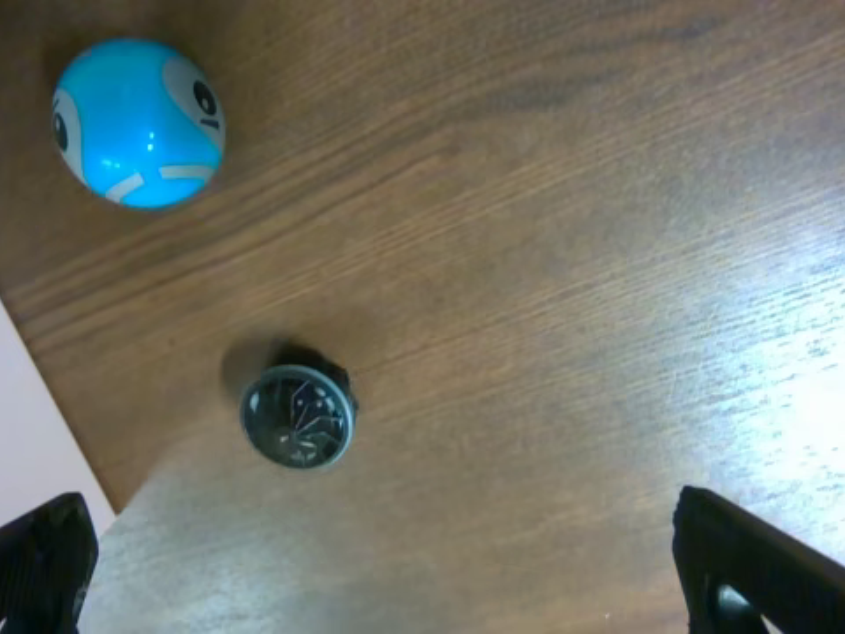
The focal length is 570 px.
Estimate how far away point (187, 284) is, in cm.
26.9
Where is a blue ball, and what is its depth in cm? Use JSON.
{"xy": [136, 106], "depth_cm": 19.1}
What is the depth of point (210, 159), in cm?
21.2
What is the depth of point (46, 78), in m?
0.250
